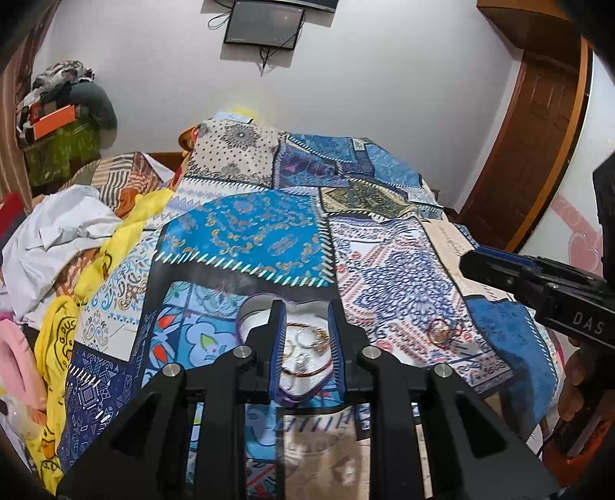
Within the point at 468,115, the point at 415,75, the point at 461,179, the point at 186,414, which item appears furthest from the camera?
the point at 461,179

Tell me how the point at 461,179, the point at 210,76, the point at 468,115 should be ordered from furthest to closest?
the point at 461,179 → the point at 468,115 → the point at 210,76

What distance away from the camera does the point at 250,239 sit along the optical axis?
30.5 cm

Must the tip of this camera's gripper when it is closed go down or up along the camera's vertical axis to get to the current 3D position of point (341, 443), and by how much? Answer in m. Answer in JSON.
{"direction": "down", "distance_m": 0.109}

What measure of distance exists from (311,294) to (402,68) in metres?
1.66

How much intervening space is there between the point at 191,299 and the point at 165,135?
1495 millimetres

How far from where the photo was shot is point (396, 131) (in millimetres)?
1496

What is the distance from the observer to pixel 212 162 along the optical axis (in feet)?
1.73

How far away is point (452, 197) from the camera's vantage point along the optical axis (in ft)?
6.65

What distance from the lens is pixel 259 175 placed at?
54.8 centimetres

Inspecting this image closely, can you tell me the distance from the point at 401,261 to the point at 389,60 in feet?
5.05

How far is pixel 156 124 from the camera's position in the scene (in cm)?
112.7

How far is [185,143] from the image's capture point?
2.065ft

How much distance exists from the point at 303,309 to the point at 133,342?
19.0 cm

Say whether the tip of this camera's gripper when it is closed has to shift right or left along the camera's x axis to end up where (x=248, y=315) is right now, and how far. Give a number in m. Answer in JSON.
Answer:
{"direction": "left", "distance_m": 0.053}

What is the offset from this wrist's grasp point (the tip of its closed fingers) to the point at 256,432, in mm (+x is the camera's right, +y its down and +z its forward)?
(-40, 108, 8)

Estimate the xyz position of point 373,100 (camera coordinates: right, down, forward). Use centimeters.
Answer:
(43.1, -98.5, 131.6)

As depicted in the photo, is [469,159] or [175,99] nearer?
[175,99]

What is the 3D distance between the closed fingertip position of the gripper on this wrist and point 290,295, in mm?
133

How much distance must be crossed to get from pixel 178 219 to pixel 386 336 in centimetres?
28.1

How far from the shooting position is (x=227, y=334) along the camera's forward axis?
0.672 feet

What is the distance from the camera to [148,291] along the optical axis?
22.1cm

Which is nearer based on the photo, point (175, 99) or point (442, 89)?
point (175, 99)

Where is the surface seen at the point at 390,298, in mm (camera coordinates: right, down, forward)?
(90, 55, 244)

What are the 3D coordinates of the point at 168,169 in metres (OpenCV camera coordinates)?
(-0.555, -0.311, 0.785)

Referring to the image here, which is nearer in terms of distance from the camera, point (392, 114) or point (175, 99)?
point (175, 99)

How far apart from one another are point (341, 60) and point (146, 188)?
4.230 ft
